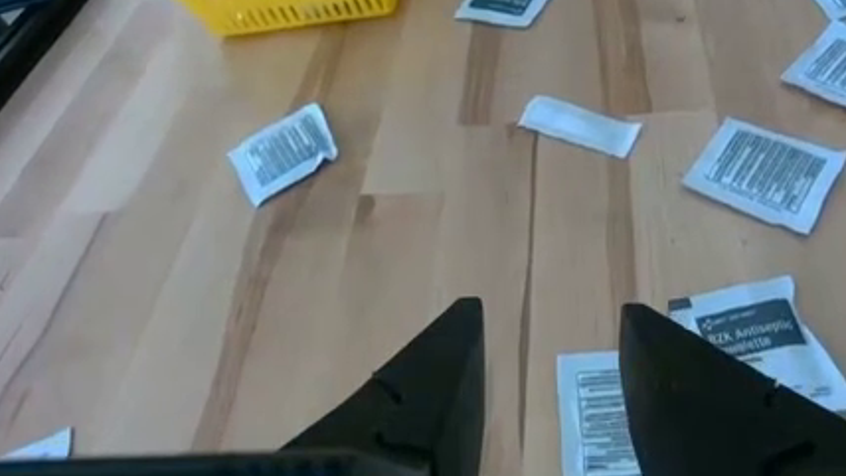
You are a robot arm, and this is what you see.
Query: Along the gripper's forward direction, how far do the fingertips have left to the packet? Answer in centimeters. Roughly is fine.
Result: 9 centimetres.
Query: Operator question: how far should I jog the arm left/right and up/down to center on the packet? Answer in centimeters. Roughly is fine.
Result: About 3 centimetres to the right and 9 centimetres down.
